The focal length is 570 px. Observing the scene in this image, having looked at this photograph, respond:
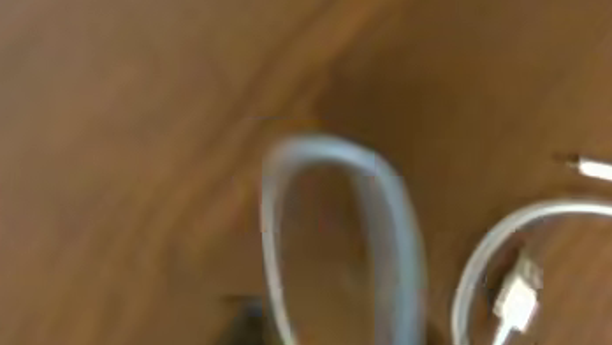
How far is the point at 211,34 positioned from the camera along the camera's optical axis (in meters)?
0.332

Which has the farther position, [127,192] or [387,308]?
[127,192]

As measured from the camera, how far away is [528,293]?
9.10 inches

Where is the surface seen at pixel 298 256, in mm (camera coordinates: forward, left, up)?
(269, 4, -39)

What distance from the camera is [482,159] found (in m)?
0.256

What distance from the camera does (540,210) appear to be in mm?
238

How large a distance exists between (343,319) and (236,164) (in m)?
0.097

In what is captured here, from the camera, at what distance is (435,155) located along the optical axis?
0.866ft

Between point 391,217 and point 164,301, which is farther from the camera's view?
point 164,301

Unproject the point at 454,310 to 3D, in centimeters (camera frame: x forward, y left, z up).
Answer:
(23.8, -6.2, -5.7)

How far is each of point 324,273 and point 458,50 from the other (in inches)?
4.97

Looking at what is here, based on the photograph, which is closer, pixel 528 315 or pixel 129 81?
pixel 528 315

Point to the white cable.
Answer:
(600, 314)

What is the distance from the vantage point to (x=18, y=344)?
30.1 cm

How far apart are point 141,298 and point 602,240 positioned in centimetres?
21.3

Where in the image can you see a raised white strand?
(336, 261)

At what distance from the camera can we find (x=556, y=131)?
25.0cm

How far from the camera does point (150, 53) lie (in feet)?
1.121

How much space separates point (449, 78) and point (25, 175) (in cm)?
24.9
